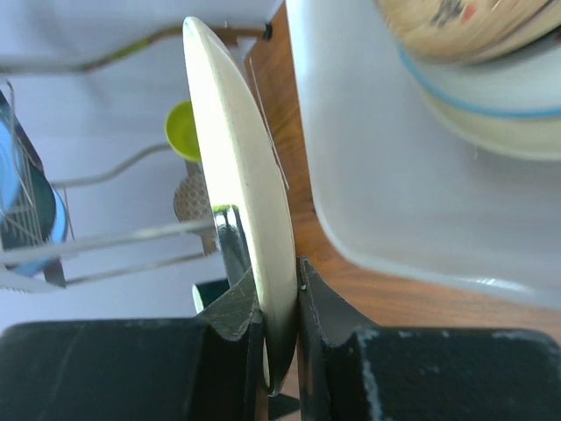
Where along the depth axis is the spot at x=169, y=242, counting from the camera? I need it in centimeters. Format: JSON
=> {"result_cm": 86.5}
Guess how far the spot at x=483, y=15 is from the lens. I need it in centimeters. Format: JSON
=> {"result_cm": 15.5}
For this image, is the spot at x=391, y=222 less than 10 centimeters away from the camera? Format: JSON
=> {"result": false}
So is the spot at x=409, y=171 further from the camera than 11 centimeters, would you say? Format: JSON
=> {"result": true}
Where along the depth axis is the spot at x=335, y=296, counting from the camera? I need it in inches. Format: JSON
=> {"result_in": 3.7}
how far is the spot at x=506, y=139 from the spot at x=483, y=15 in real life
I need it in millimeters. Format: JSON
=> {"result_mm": 58}
